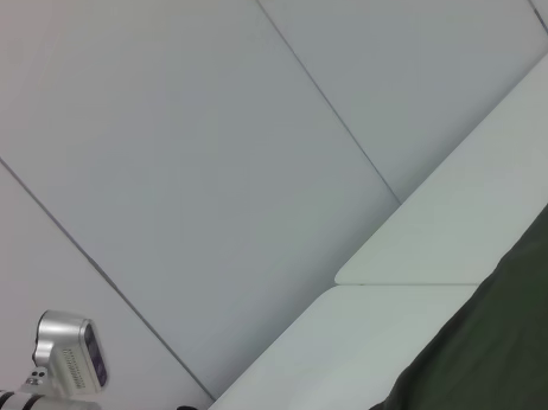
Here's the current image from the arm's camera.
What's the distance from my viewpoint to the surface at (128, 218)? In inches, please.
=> Looks like 35.5 inches.
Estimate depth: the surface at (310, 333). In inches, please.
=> Depth: 33.8 inches.
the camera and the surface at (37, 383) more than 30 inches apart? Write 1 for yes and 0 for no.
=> 0
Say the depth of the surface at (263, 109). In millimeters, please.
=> 978 millimeters from the camera.
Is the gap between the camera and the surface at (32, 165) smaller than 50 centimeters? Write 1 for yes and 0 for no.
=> 0
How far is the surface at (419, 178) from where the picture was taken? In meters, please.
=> About 1.083 meters.
